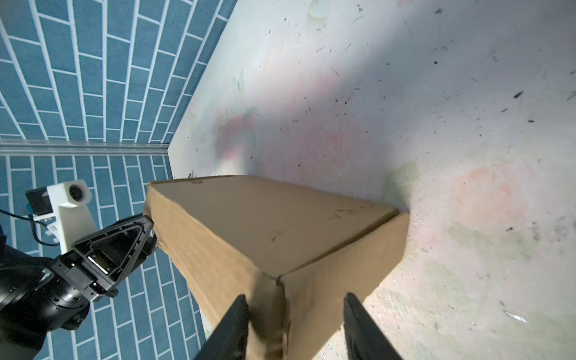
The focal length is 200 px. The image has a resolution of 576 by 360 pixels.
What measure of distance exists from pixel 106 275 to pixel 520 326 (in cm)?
40.6

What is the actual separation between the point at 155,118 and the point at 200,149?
0.794 ft

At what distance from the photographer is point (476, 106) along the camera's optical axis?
15.8cm

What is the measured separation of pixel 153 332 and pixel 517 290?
86.8 centimetres

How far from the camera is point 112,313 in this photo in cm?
60.1

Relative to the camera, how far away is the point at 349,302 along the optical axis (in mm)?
83

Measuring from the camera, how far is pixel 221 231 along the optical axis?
127 millimetres

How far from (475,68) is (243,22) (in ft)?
1.172

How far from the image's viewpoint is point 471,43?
0.513 feet

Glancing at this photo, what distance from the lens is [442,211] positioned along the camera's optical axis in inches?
7.10

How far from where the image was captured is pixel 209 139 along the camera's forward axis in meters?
0.501

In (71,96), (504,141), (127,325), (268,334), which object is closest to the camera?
(268,334)

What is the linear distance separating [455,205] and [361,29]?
187mm

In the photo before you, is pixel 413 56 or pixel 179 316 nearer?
pixel 413 56

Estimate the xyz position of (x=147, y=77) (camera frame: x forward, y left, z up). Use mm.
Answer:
(499, 358, 257)

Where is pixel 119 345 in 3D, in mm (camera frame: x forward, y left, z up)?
(591, 510, -428)

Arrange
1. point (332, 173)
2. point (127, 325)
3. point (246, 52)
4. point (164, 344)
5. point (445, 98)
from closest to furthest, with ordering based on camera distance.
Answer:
point (445, 98) → point (332, 173) → point (246, 52) → point (127, 325) → point (164, 344)

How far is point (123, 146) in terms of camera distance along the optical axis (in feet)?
2.362

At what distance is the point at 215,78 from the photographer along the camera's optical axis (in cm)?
45.0

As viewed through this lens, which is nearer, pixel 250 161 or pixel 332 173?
pixel 332 173

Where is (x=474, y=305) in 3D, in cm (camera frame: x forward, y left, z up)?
(17.1, -15.3, -9.2)

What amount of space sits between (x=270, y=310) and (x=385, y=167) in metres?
0.178

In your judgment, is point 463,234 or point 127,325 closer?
point 463,234
